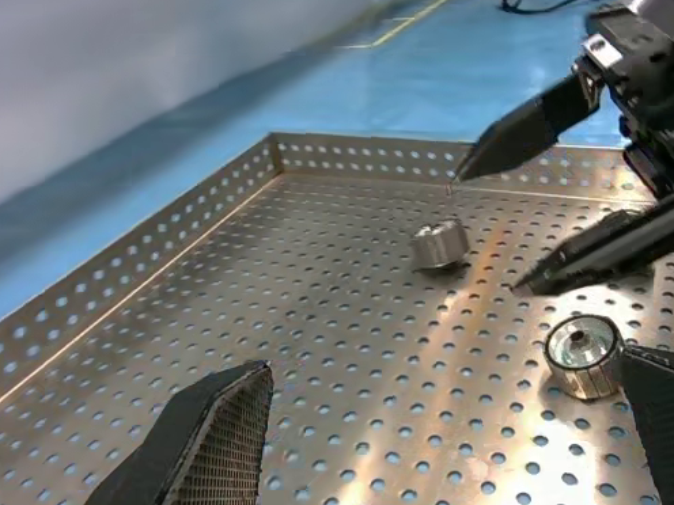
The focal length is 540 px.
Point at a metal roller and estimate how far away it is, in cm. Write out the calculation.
Pixel: (584, 348)
Edge pixels: (583, 315), (583, 398)
Span in pixels = 398 - 315 = 83 px
True span ≈ 4.1 cm
Distance from the camera = focal length * true span / span in pixels = 540 * 4.1 / 83 = 26.7 cm
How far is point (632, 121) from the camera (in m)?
0.214
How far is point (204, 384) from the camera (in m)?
0.088
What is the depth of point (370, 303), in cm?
33.7
